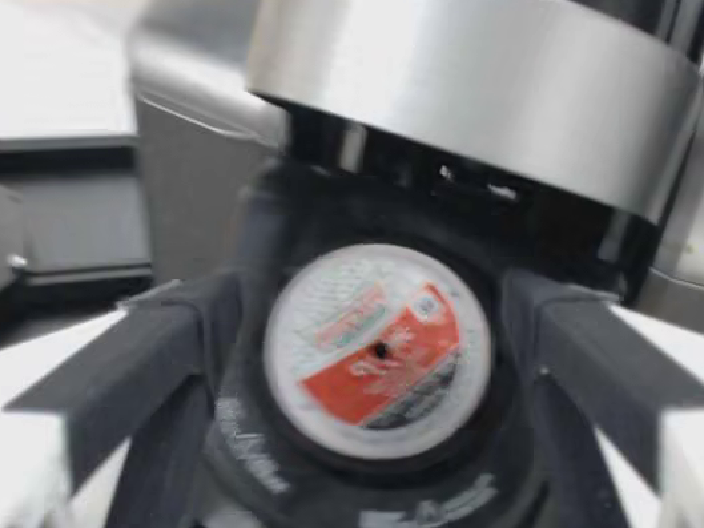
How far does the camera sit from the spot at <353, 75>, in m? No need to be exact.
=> 0.16 meters
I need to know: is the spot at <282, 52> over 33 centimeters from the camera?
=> no
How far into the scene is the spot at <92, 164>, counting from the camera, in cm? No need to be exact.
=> 69 centimeters
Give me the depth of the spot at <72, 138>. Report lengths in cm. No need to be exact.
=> 68 centimeters
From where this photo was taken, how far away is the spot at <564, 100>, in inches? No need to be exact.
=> 6 inches
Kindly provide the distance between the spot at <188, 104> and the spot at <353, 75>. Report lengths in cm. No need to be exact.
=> 11 centimeters
